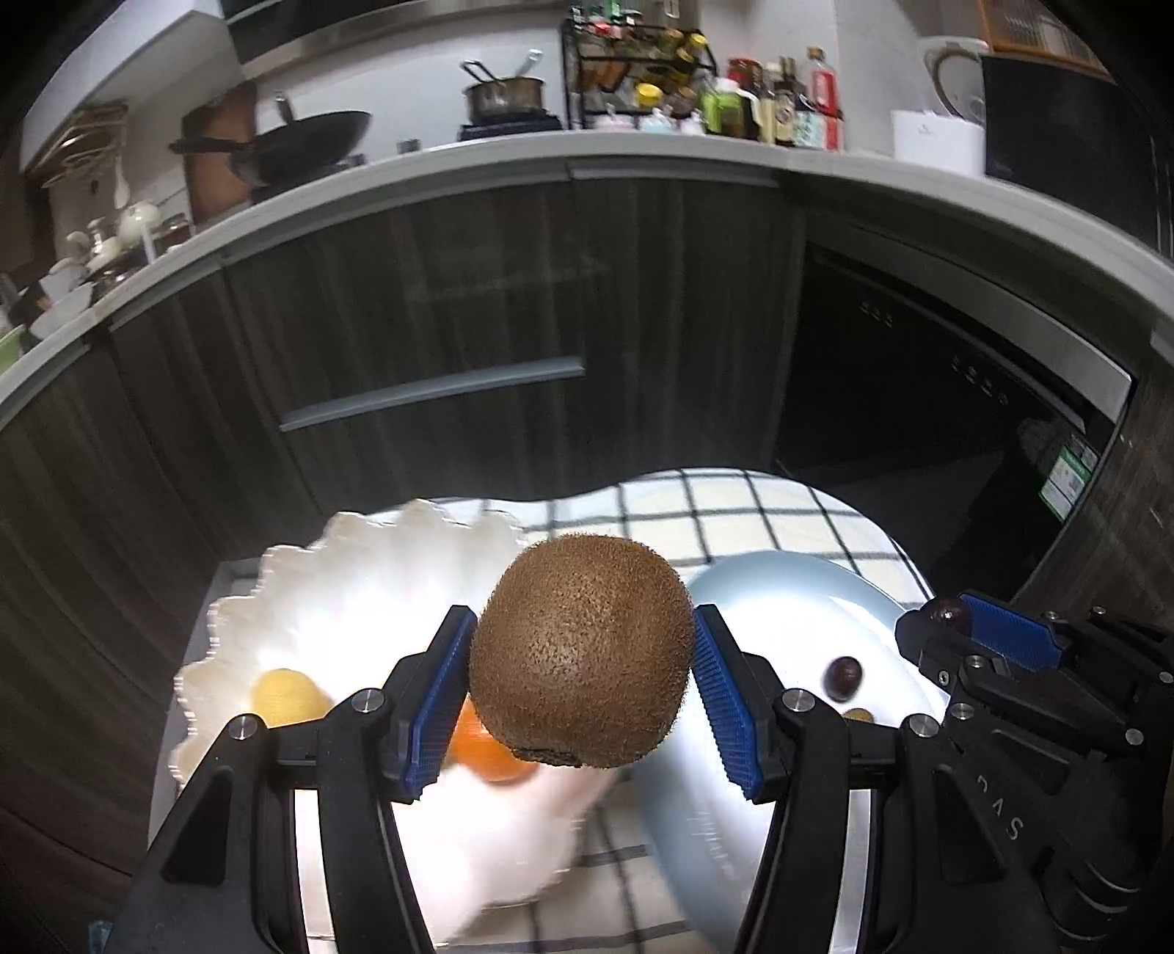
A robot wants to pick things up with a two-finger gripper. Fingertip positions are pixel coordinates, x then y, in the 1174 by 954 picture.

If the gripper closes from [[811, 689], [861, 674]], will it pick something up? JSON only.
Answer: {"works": true}

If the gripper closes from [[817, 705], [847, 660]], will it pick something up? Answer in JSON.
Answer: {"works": true}

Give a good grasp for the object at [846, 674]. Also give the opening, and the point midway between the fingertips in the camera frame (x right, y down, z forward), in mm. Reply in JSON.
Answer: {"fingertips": [[812, 661], [862, 705]], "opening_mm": 49, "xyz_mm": [168, 122, 244]}

